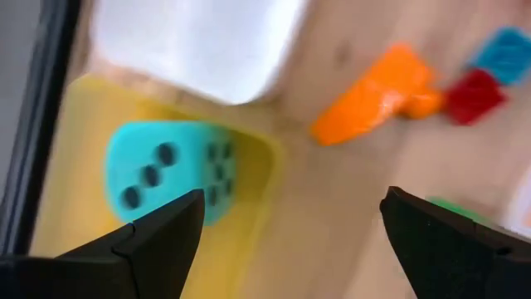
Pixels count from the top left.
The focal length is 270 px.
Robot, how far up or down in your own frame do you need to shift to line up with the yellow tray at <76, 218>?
down by 12.2 cm
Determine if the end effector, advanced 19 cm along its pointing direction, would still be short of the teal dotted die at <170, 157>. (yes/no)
no
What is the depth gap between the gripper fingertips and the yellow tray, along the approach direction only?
16.4 cm
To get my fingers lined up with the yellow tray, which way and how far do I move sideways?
left by 23.1 cm
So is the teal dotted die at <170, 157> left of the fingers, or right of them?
left
